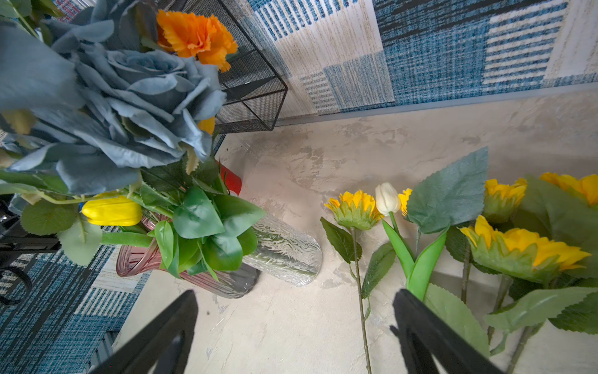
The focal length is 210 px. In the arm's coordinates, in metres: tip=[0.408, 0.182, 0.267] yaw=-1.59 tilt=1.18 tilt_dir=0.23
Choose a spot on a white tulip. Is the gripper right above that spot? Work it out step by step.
White tulip: pixel (387, 195)
Spot straight below the gripper: (399, 338)
Error right in the picture: about 0.037 m (as if seen from straight overhead; perspective puts the point's pixel left of the landing spot)
Error up in the picture: about 0.155 m
Picture right, in the arm's axes = (cos(yaw), sin(yaw)) = (cos(-1.59), sin(-1.59)) = (-0.019, -1.000)
Picture up, in the arm's axes = (-sin(yaw), cos(yaw)) = (1.000, -0.019)
Move = error right * picture right + error up * picture up = 0.037 * (-0.019, -1.000) + 0.155 * (1.000, -0.019) = (0.154, -0.040) m
Goal = tip + move = (0.408, 0.182) + (0.154, -0.040) = (0.562, 0.142) m
Length of the move = sqrt(0.154^2 + (-0.040)^2) = 0.159 m
Lined up (within 0.02 m)? 0.159 >= 0.02, so no
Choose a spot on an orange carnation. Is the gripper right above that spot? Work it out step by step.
Orange carnation: pixel (194, 35)
Spot straight below the gripper: (399, 338)
Error right in the picture: about -0.056 m
Error up in the picture: about 0.182 m
Picture right, in the arm's axes = (cos(yaw), sin(yaw)) = (cos(-1.59), sin(-1.59)) = (-0.019, -1.000)
Picture up, in the arm's axes = (-sin(yaw), cos(yaw)) = (1.000, -0.019)
Move = error right * picture right + error up * picture up = -0.056 * (-0.019, -1.000) + 0.182 * (1.000, -0.019) = (0.183, 0.053) m
Goal = tip + move = (0.408, 0.182) + (0.183, 0.053) = (0.591, 0.235) m
Length of the move = sqrt(0.183^2 + 0.053^2) = 0.191 m
Lined up (within 0.02 m)? 0.191 >= 0.02, so no
